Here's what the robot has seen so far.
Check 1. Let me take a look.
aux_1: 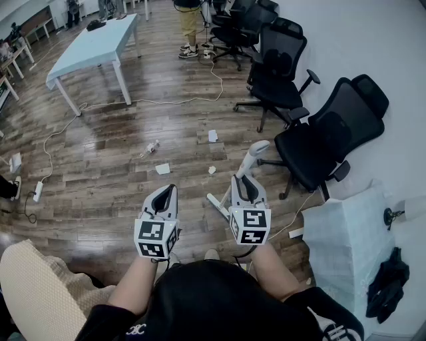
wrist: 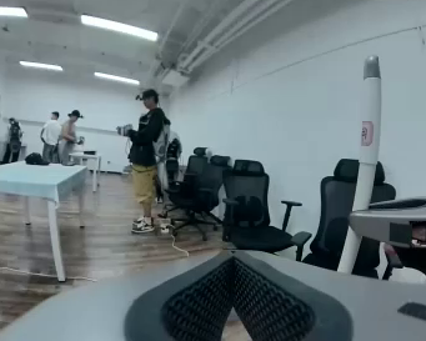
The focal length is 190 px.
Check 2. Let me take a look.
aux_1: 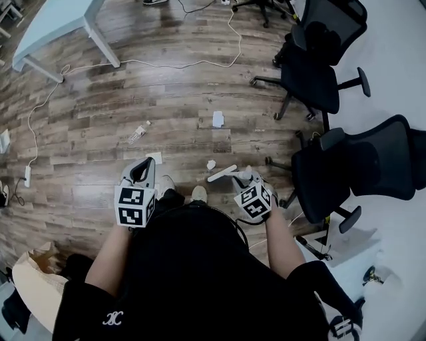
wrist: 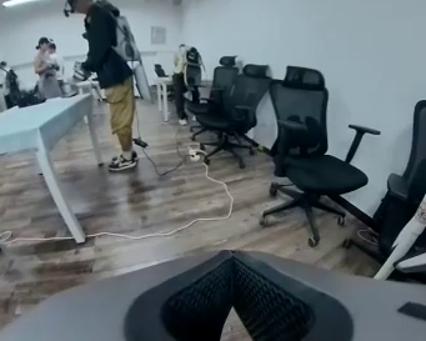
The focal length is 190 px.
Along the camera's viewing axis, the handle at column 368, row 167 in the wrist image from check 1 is 0.6 feet out.
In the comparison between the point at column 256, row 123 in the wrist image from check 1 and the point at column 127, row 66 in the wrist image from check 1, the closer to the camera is the point at column 256, row 123 in the wrist image from check 1.
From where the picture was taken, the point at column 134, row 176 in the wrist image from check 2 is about 5.8 feet away.
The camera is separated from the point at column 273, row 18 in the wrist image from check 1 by 6.7 feet.
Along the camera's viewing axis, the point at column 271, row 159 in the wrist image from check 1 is 6.7 feet out.
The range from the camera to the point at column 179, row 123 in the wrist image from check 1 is 16.9 feet.
